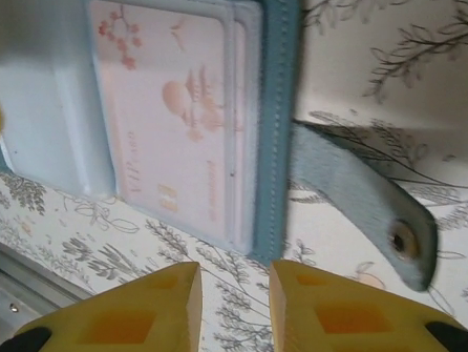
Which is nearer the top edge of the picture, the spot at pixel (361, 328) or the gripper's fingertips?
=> The gripper's fingertips.
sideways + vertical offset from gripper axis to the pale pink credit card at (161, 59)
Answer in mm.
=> Left 24 mm / up 34 mm.
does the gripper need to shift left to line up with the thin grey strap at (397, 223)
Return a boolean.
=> False
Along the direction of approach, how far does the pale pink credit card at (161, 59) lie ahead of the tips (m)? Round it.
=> 0.06 m.
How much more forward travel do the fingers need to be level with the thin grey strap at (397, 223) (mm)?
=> 16 mm.
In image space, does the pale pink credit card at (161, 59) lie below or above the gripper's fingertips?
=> Above.
